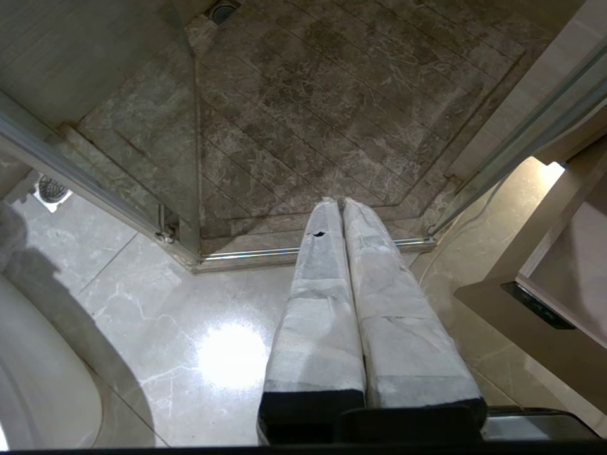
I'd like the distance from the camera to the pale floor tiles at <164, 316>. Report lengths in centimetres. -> 102.2 cm
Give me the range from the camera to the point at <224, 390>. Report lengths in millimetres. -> 976 mm
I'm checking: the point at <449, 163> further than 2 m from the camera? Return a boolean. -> false
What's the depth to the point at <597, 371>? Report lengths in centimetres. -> 62.2 cm
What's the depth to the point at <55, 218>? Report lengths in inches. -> 43.1 in
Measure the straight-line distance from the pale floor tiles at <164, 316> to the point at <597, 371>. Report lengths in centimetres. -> 88.8 cm
